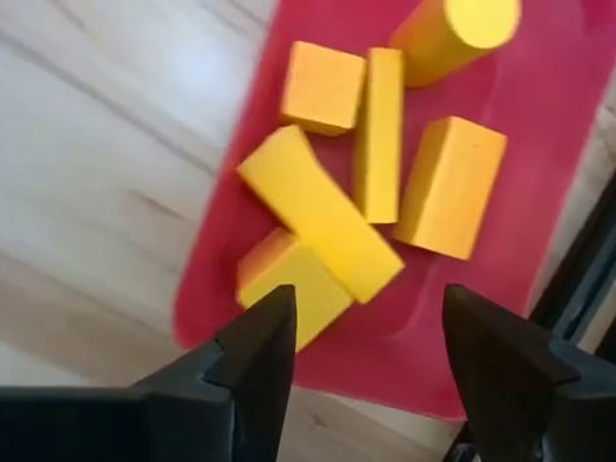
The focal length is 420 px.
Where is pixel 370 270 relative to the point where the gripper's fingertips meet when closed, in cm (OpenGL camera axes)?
(0.9, 0.3, -5.9)

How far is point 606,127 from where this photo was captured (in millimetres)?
230

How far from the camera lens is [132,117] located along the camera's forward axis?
0.19 meters

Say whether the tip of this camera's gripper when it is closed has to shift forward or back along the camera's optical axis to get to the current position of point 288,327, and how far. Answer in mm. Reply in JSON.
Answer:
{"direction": "back", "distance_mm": 17}

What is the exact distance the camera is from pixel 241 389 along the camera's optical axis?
6.3 cm

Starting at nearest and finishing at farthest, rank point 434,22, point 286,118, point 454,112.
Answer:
1. point 434,22
2. point 286,118
3. point 454,112

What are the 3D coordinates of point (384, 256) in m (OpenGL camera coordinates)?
(0.031, -0.010, -0.168)

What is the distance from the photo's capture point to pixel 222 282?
0.20m

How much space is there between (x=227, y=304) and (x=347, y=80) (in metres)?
0.11

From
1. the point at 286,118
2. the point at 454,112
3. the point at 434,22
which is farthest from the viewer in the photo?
the point at 454,112

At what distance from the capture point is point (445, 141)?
0.18 metres

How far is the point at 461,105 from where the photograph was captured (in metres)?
0.21

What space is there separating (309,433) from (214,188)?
0.442 ft

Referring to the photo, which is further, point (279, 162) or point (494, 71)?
point (494, 71)

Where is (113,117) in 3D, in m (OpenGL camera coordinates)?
(-0.084, 0.049, -0.185)

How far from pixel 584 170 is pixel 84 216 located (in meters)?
0.26

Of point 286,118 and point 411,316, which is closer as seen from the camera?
point 286,118

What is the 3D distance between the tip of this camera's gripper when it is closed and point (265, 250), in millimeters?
71

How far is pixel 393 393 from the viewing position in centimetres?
15.9

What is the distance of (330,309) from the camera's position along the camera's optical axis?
146 millimetres

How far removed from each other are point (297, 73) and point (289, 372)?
0.12m

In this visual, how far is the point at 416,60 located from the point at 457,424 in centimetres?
19.5

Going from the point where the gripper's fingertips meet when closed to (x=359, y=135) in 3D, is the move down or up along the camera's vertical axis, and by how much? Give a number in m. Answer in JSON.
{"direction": "up", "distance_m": 0.062}

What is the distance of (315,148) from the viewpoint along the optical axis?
0.20 metres

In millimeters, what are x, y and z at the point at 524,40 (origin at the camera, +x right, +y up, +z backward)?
(108, 95, -203)

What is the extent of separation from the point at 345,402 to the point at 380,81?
0.525 ft

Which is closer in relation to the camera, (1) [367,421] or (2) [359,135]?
(2) [359,135]
